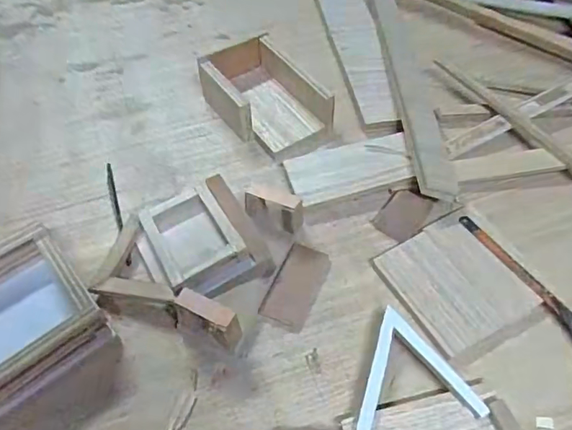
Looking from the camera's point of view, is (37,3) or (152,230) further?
(37,3)

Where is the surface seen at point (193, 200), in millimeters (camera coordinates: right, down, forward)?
(-103, -16, 542)

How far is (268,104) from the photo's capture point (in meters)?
0.65

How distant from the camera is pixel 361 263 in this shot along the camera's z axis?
0.52m

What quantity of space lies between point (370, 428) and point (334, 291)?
14.1 cm

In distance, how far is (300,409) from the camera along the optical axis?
1.433 ft

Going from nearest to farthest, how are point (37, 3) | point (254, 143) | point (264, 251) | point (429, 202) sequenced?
point (264, 251) < point (429, 202) < point (254, 143) < point (37, 3)

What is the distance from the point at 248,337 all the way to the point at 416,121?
316 mm

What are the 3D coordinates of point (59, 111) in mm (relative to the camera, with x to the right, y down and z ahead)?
(-302, -138, 649)

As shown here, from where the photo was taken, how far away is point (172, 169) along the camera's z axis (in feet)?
1.99

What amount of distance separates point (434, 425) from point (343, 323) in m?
0.12

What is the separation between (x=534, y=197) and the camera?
563 mm

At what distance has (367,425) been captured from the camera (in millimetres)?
401

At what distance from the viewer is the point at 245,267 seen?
49.1cm

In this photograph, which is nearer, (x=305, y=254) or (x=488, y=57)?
(x=305, y=254)

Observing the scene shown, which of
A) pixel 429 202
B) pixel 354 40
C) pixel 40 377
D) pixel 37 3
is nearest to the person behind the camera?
pixel 40 377

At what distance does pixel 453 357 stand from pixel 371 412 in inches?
3.89

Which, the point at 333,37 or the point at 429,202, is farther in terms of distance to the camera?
the point at 333,37

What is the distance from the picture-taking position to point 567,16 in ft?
2.40

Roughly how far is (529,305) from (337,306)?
7.38 inches

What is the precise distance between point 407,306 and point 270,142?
262mm

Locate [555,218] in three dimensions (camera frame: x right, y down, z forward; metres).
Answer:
(0.300, 0.004, 0.543)

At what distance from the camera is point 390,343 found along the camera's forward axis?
44.8 centimetres
